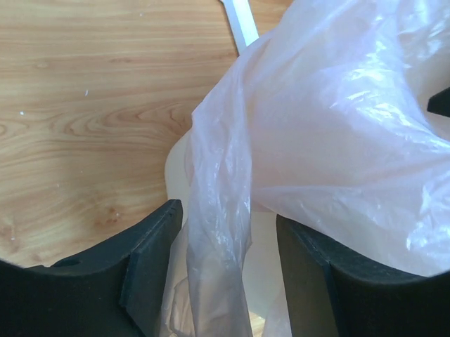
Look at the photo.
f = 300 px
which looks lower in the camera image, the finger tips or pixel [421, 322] pixel [421, 322]
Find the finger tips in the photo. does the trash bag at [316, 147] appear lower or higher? higher
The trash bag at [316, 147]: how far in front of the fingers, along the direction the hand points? 0.021 metres
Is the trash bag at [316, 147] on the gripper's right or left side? right
